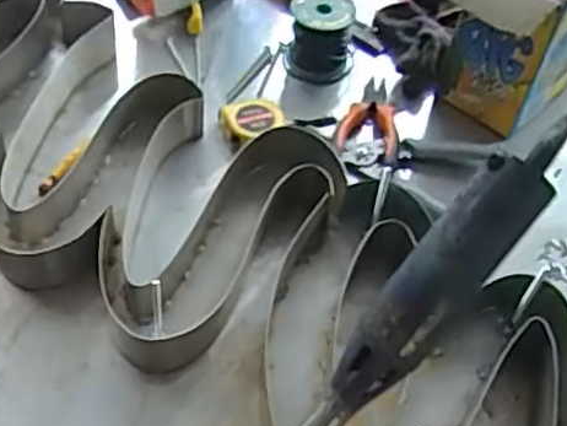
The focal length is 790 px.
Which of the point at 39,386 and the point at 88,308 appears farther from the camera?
the point at 88,308

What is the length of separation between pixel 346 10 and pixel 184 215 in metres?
0.291

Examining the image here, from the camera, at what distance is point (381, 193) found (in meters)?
0.730

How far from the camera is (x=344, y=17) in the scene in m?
0.848

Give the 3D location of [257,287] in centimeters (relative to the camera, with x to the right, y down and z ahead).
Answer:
(-2.4, 6.7, 70.4)

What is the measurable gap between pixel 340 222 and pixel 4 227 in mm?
308

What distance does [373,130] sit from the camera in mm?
848

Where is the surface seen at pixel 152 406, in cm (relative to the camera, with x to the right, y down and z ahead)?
(-10.4, 15.5, 61.9)

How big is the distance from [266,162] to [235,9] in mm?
271

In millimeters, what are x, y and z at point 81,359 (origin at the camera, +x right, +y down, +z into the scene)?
(-164, 119, 632)

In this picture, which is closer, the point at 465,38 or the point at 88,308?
the point at 88,308

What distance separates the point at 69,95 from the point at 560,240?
20.23 inches

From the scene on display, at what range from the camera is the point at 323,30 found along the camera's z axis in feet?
2.811

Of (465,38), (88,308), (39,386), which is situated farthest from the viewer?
(465,38)

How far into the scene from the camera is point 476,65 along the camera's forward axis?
835 millimetres

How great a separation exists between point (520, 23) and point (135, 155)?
1.257 ft

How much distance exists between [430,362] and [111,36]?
491 millimetres

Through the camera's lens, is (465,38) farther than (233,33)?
No

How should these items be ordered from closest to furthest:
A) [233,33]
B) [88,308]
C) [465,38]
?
[88,308], [465,38], [233,33]

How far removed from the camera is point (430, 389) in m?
0.642

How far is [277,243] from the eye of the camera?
0.747 metres

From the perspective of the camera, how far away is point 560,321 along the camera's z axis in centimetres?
65.6

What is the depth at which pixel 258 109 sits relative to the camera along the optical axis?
81.5 cm
